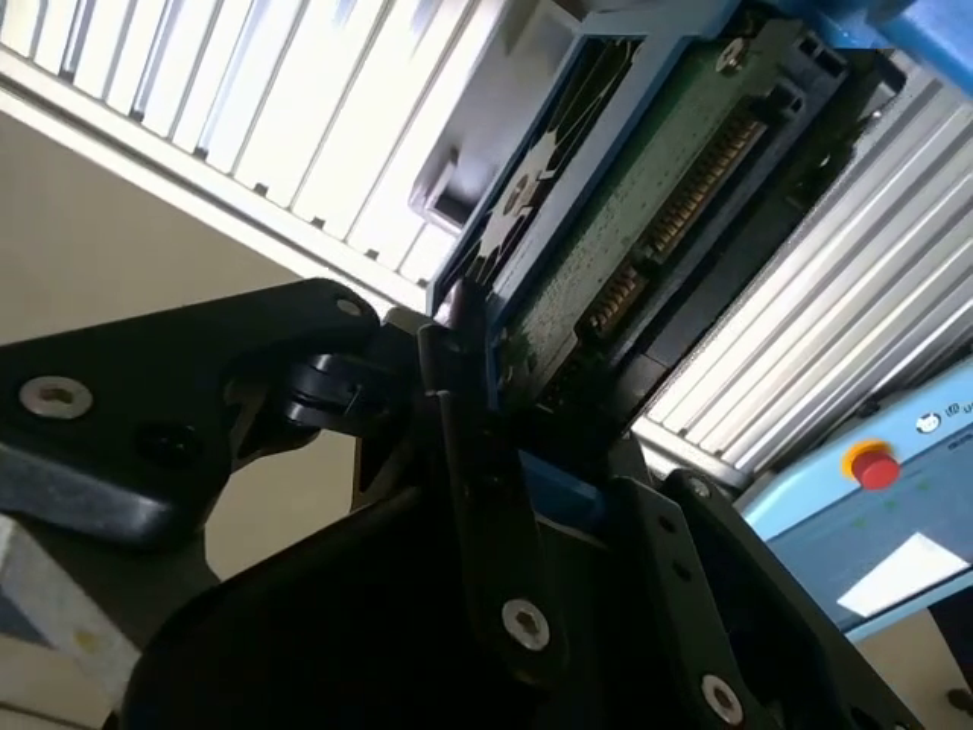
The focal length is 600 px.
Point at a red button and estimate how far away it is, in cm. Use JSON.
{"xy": [876, 470], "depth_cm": 42.9}
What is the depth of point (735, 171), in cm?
9.2
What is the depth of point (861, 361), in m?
0.449
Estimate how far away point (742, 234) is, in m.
0.095
